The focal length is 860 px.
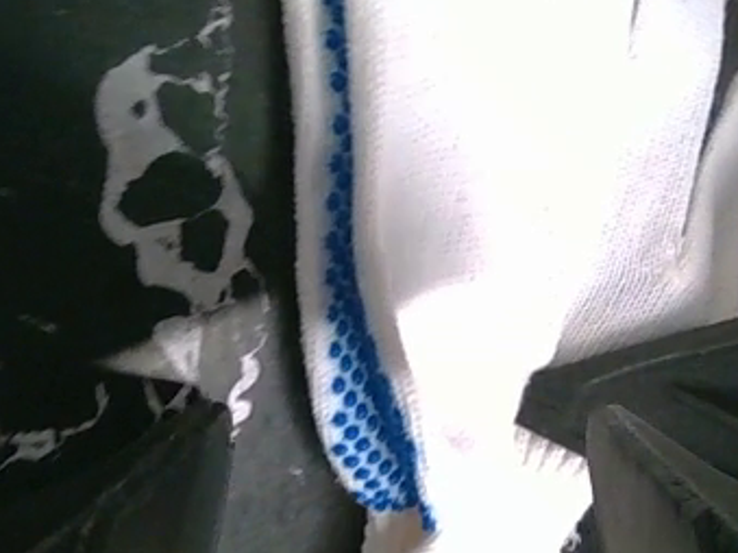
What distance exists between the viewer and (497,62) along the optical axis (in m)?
0.159

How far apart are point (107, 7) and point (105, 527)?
0.069 m

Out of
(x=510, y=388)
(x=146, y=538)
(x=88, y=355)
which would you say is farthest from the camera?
(x=510, y=388)

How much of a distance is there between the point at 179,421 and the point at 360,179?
0.163 ft

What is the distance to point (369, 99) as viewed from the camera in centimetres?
14.0

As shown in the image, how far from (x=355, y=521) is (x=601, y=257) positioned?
82mm

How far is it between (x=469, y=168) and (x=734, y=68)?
139 mm

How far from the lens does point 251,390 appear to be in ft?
0.514

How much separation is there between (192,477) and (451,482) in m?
0.071

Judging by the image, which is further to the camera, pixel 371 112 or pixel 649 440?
pixel 371 112

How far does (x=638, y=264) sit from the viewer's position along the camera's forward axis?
19.8cm

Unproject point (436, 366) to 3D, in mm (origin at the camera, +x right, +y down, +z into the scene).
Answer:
(13, 18, 168)

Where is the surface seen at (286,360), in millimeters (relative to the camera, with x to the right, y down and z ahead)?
(-15, 16, 161)

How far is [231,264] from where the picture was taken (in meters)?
0.145

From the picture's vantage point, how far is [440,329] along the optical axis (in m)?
0.165

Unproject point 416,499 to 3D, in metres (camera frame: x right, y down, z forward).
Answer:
(0.010, 0.047, 0.179)

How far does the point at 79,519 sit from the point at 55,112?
0.182ft

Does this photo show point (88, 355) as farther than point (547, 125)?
No

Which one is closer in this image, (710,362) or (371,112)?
(371,112)

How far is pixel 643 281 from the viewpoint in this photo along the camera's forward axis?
200 millimetres

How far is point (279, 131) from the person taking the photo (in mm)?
144

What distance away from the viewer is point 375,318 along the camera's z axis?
0.518 ft

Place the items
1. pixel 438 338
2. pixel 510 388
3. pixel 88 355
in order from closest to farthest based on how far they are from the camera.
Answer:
pixel 88 355, pixel 438 338, pixel 510 388
